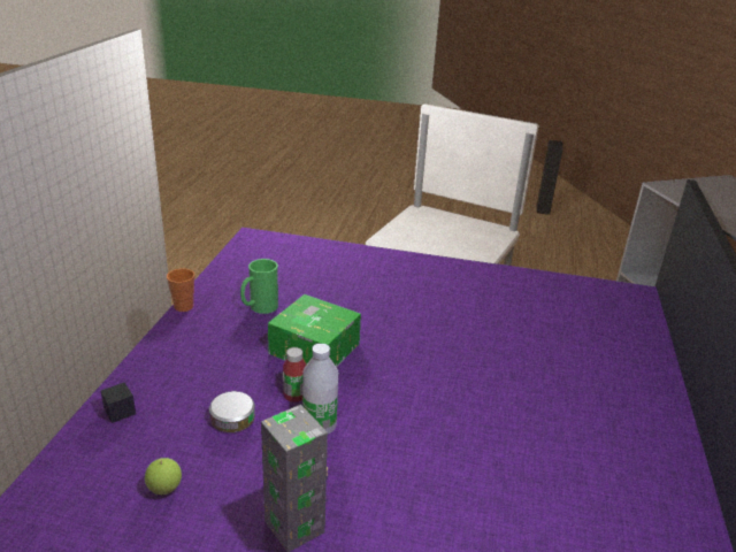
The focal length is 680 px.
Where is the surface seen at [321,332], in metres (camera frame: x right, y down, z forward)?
(-0.098, 0.120, 1.415)

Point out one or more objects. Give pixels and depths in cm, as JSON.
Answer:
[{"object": "box", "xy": [313, 329], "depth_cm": 142.4}, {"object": "bottle", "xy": [293, 375], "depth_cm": 131.2}, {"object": "can", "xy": [232, 412], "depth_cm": 125.8}, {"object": "mug", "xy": [262, 286], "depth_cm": 157.9}]

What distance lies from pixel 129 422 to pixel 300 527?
1.429ft

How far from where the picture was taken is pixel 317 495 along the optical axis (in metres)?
1.02

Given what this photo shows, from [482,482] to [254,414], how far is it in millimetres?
439

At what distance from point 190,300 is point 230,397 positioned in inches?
15.15

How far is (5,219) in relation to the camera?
1397 mm

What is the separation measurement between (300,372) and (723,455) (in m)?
0.77

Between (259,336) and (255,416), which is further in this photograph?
(259,336)

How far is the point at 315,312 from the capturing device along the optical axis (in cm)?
148.3

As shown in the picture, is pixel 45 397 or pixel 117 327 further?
pixel 117 327

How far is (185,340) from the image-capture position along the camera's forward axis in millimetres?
1504

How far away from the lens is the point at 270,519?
1.06 m

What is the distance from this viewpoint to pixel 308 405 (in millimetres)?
1239

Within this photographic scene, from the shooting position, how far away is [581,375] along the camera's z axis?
147.1 cm

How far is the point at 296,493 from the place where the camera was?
3.243 ft

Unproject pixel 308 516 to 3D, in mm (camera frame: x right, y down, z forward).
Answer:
(-91, 369, 1032)

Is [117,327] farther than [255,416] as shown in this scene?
Yes
